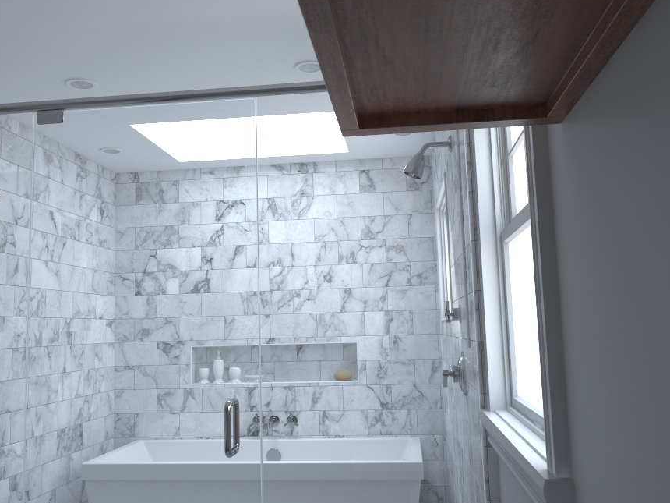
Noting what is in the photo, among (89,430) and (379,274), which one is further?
(379,274)

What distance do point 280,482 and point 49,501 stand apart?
1760 millimetres

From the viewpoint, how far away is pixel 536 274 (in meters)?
1.26

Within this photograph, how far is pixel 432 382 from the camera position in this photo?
6.50 m

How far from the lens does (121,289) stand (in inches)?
266

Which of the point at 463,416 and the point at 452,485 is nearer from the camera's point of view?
the point at 463,416

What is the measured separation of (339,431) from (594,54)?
5.57 meters

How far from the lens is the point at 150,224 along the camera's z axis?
7133 mm

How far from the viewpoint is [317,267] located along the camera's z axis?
22.7 ft

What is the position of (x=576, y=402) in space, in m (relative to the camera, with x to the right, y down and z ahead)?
(0.39, 0.24, 1.12)

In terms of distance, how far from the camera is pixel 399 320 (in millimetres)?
6735

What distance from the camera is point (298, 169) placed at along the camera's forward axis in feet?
24.6

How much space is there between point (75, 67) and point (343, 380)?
409 cm

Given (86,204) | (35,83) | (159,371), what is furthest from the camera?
(86,204)

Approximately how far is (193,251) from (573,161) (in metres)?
6.15

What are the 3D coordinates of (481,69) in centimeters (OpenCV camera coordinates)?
(20, -24, 93)

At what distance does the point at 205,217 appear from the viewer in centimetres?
715

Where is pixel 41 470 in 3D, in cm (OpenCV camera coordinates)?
(-223, 166, 522)

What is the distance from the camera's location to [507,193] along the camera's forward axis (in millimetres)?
2146

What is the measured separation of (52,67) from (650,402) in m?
2.86

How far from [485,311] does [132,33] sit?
5.59 feet

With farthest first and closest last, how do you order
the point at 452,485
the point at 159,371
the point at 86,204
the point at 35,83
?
the point at 86,204 → the point at 159,371 → the point at 452,485 → the point at 35,83

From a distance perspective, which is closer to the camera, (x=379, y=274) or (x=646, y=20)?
(x=646, y=20)
